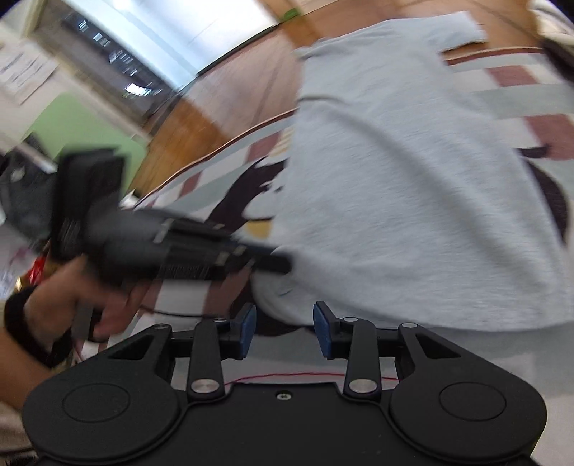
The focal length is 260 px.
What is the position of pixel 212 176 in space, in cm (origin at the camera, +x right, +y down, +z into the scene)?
(-13.9, -14.4, 50.4)

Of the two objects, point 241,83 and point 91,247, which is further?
point 241,83

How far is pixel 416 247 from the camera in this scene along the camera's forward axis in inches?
7.69

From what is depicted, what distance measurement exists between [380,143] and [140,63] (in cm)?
218.8

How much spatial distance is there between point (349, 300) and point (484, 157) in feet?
0.599

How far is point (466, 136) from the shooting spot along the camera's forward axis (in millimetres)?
205

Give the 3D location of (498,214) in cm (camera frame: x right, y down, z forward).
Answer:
(16.2, -2.7, 15.1)

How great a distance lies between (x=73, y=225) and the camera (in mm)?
149

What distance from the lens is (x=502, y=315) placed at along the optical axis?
5.24 inches

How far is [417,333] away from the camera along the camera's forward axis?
0.083 m

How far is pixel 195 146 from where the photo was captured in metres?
0.686

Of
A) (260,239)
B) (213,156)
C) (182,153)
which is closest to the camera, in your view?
(260,239)

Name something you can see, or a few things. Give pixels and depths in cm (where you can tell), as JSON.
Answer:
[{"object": "wooden floor", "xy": [230, 108], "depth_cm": 68.4}, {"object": "thin red wire", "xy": [287, 374]}]

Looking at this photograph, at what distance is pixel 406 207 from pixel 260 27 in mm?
1425

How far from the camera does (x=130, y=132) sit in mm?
1099

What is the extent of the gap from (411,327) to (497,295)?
114 mm

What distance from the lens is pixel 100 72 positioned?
162.6 cm
